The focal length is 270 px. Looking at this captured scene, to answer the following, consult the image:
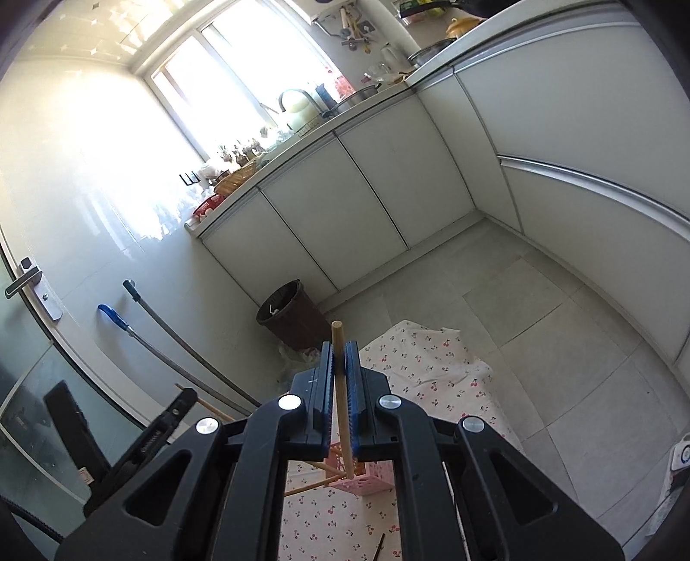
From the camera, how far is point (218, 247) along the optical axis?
1205mm

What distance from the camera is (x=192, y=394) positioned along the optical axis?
9.00 inches

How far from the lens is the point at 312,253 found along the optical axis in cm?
124.7

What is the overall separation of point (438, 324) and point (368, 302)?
0.45m

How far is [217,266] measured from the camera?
1.23m

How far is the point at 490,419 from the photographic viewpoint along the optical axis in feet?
1.08

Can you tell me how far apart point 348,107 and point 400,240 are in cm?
70.5

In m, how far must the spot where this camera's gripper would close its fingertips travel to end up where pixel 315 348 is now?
1.05

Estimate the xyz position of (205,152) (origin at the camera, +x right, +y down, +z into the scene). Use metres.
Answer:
(-0.958, -0.935, 1.541)

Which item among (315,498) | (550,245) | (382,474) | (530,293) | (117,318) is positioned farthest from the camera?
(530,293)

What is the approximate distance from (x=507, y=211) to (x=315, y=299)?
996 mm

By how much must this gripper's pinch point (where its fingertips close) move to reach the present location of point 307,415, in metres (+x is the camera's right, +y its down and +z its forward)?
(-0.011, 0.004, -0.053)

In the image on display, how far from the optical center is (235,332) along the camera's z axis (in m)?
1.10

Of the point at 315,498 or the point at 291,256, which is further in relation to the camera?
the point at 291,256

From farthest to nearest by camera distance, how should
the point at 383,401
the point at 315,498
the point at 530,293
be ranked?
the point at 530,293, the point at 315,498, the point at 383,401

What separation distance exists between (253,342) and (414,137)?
3.855 feet

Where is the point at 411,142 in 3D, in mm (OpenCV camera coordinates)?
(308, -616, 1002)

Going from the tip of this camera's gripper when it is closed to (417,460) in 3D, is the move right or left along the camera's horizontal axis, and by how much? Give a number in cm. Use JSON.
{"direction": "right", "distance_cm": 1.8}

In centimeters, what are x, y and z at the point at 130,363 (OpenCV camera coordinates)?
(-60.0, 22.4, 56.2)

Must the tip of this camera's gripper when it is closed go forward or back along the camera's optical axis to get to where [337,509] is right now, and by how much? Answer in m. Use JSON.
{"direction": "forward", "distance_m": 0.211}

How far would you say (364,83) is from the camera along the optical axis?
1.26m

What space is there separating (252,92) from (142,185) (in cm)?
95.8

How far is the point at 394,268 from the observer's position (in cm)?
131.2

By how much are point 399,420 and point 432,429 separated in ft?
0.03

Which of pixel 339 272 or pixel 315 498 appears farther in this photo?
pixel 339 272

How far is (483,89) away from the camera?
19.46 inches
